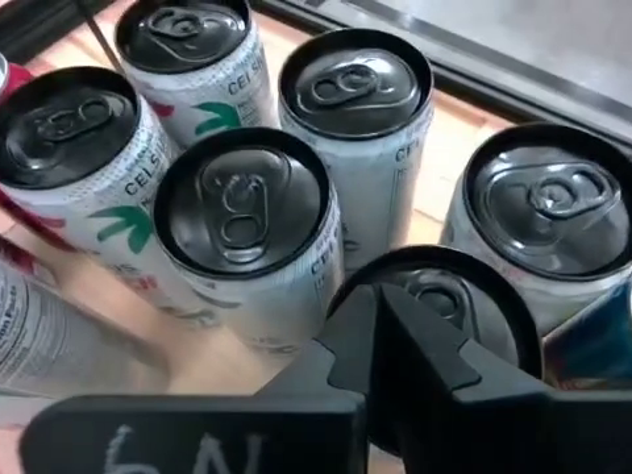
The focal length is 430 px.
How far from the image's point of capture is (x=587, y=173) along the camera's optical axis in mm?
122

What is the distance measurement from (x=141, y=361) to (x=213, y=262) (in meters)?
0.135

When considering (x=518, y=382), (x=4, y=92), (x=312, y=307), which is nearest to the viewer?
(x=518, y=382)

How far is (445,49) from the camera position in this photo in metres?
1.678

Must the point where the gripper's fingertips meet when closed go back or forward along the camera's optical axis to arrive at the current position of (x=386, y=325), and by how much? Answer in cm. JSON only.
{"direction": "back", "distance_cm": 1.7}

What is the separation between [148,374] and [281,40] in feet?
1.206

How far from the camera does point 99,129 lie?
149mm

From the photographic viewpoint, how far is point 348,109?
0.143 meters

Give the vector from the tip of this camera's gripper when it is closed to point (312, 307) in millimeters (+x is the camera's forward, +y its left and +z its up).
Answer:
(38, 19, -6)

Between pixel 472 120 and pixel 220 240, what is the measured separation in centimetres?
33.5

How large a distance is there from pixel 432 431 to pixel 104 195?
12.8cm

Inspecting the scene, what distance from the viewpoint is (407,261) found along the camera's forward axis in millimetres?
121

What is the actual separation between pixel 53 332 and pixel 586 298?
178 mm

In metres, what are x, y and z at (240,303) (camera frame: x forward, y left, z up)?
(0.128, 0.022, -0.020)

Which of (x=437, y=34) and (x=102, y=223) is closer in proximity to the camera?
(x=102, y=223)

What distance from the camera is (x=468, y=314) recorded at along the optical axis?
0.363ft

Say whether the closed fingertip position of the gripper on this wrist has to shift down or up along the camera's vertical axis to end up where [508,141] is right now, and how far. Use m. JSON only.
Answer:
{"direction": "up", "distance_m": 0.048}

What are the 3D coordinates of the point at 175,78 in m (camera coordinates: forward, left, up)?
(0.160, 0.051, 0.058)

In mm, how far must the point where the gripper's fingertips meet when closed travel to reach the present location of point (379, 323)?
20

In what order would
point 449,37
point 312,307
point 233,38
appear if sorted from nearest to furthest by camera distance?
point 312,307, point 233,38, point 449,37

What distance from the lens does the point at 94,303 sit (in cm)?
29.0

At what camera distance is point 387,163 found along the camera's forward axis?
5.76 inches

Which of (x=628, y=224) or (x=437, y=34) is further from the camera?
(x=437, y=34)

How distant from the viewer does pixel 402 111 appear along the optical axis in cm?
14.3

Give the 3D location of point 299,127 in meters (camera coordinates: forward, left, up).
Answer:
(0.143, 0.005, 0.037)

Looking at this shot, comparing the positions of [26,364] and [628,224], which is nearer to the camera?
[628,224]

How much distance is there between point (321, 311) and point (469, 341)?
0.086 m
